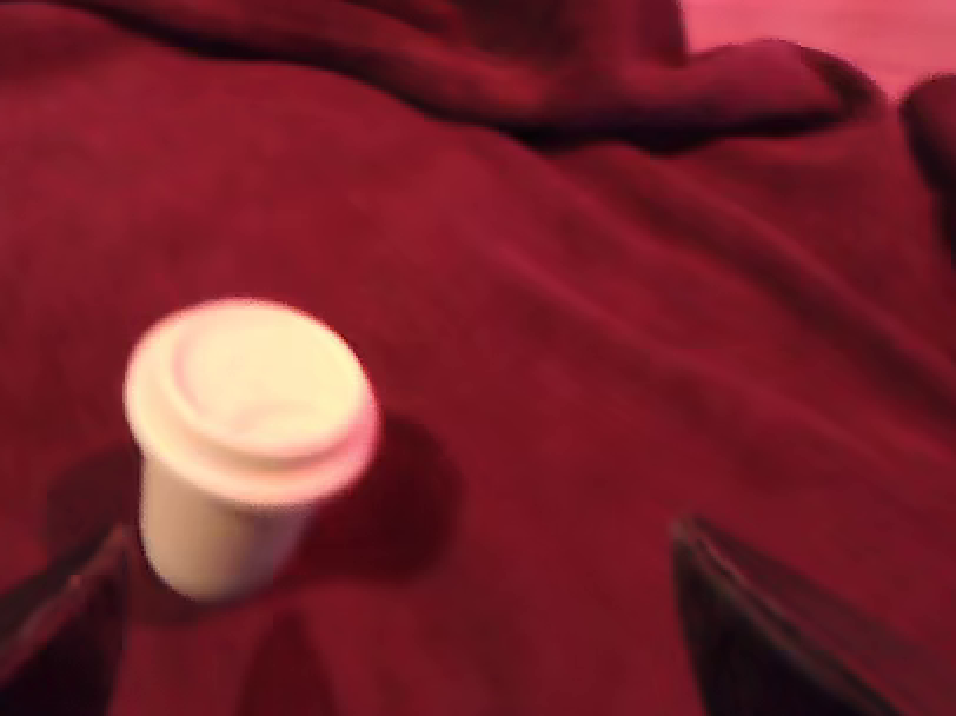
Could a parallel gripper set to 6 cm close around the cup at (250, 410)?
[A] Yes
[B] No
=> [A]
the depth at the cup at (250, 410)?
[A] 14.3 cm
[B] 36.7 cm
[C] 23.0 cm
[D] 58.8 cm
=> [A]
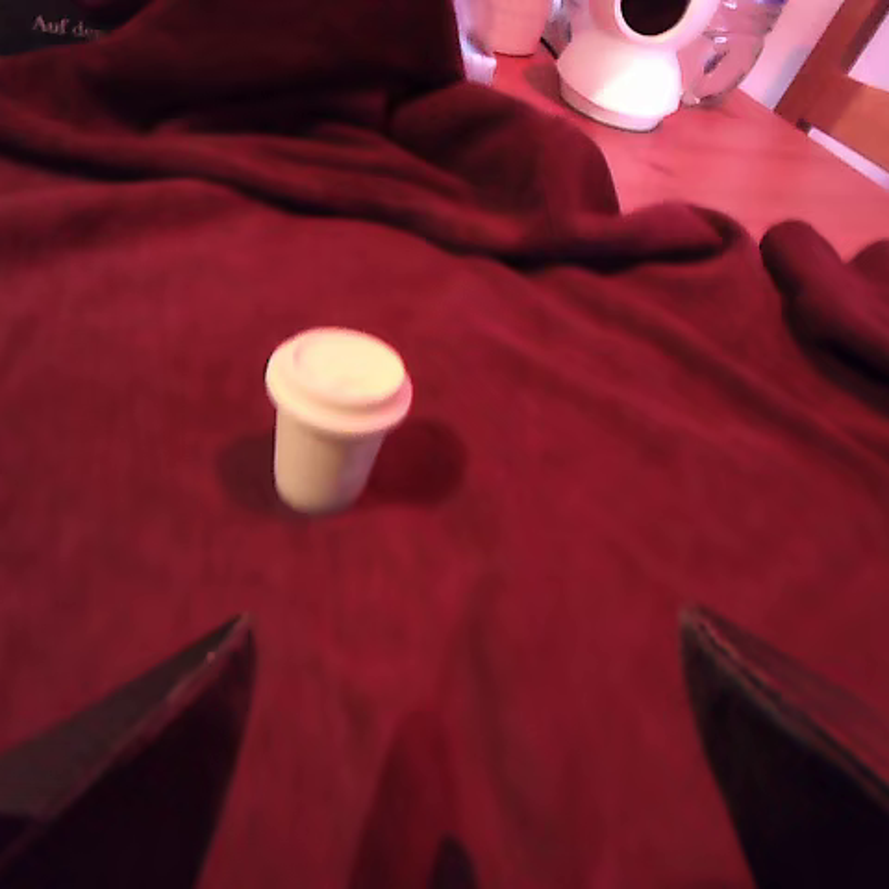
the depth at the cup at (338, 384)?
[A] 31.1 cm
[B] 19.7 cm
=> [B]
